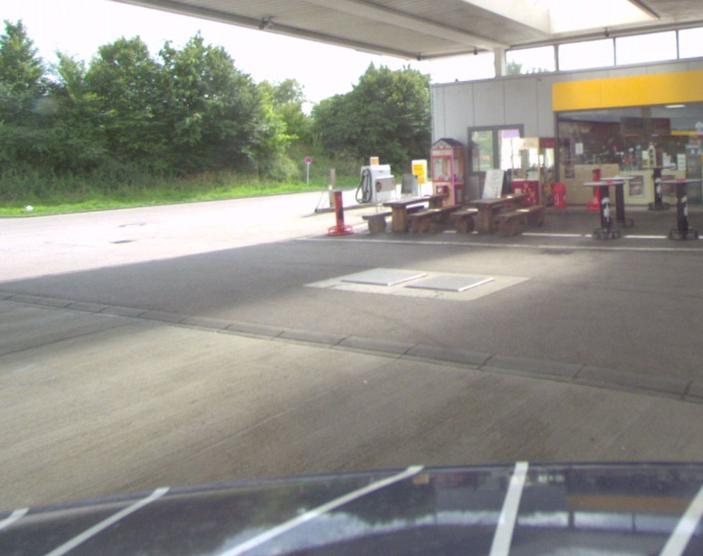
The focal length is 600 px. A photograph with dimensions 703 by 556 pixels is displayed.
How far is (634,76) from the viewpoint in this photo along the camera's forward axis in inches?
554

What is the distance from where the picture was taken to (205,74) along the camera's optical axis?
3509 cm

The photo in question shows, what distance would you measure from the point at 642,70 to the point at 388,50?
767 centimetres

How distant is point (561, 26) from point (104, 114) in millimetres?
24194

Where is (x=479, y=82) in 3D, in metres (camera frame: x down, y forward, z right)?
(-5.83, 17.38, 3.78)

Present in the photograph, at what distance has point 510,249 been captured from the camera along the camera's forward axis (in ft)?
38.0

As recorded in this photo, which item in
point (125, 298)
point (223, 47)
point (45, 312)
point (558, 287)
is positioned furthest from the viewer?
point (223, 47)

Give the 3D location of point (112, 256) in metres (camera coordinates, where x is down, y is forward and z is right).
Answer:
(-0.65, 15.94, -5.15)

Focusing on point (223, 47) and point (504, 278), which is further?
point (223, 47)

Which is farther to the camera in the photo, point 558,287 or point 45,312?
point 45,312

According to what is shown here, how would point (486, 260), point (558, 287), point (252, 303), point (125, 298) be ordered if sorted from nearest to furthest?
1. point (558, 287)
2. point (252, 303)
3. point (125, 298)
4. point (486, 260)

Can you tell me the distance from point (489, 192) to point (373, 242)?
14.9ft

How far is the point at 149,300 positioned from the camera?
31.1 feet

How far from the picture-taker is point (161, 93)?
106ft

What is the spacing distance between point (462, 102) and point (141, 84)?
797 inches

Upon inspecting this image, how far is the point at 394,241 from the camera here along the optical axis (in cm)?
1423

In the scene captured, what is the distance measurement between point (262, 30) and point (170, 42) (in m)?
21.0

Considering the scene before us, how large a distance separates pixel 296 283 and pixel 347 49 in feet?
31.8

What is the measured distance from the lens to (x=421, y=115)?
4233 cm

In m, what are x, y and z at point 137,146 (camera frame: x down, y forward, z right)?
(-6.49, 32.02, -9.79)

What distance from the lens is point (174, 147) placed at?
3373cm

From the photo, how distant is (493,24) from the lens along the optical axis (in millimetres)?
13793

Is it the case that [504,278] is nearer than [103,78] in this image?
Yes
